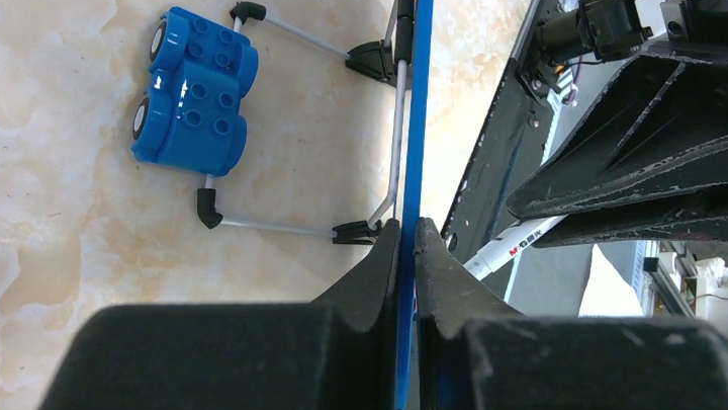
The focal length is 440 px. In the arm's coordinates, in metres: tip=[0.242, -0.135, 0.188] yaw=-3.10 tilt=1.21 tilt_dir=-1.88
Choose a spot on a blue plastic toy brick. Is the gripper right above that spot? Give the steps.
Blue plastic toy brick: at (189, 129)
Where the gripper would land: (220, 244)
Offset right in the image ≈ -0.037 m
Offset up in the image ≈ 0.060 m
Image right, in the arm's axes = (cos(yaw), sin(yaw)) = (cos(-3.10), sin(-3.10)) = (-0.999, -0.042)
Image up, in the arm's axes = (-sin(yaw), cos(yaw)) = (0.042, -0.999)
Move = offset right × image right + offset up × image up = -0.037 × (-0.999, -0.042) + 0.060 × (0.042, -0.999) = (0.039, -0.058) m
New position = tip + move = (0.242, -0.135) + (0.039, -0.058) = (0.281, -0.193) m
Distance to move = √(0.039² + (-0.058)²) = 0.070 m
Lined up (within 0.02 m)? 0.070 ≥ 0.02, so no
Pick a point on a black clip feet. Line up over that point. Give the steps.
Black clip feet: at (356, 233)
Where the gripper would land: (220, 244)
Offset right in the image ≈ 0.091 m
Offset up in the image ≈ 0.011 m
Image right, in the arm's axes = (cos(yaw), sin(yaw)) = (cos(-3.10), sin(-3.10)) = (-0.999, -0.042)
Image up, in the arm's axes = (-sin(yaw), cos(yaw)) = (0.042, -0.999)
Move = offset right × image right + offset up × image up = 0.091 × (-0.999, -0.042) + 0.011 × (0.042, -0.999) = (-0.090, -0.015) m
New position = tip + move = (0.242, -0.135) + (-0.090, -0.015) = (0.152, -0.150) m
Distance to move = √((-0.090)² + (-0.015)²) = 0.091 m
Already lined up (within 0.02 m)? 0.091 ≥ 0.02, so no
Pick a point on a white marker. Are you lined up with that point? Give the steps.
White marker: at (523, 233)
Where the gripper would land: (220, 244)
Offset right in the image ≈ 0.043 m
Offset up in the image ≈ 0.000 m
Image right, in the arm's axes = (cos(yaw), sin(yaw)) = (cos(-3.10), sin(-3.10)) = (-0.999, -0.042)
Image up, in the arm's axes = (-sin(yaw), cos(yaw)) = (0.042, -0.999)
Move = offset right × image right + offset up × image up = 0.043 × (-0.999, -0.042) + 0.000 × (0.042, -0.999) = (-0.043, -0.002) m
New position = tip + move = (0.242, -0.135) + (-0.043, -0.002) = (0.199, -0.137) m
Distance to move = √((-0.043)² + (-0.002)²) = 0.043 m
Lined up (within 0.02 m)? 0.043 ≥ 0.02, so no
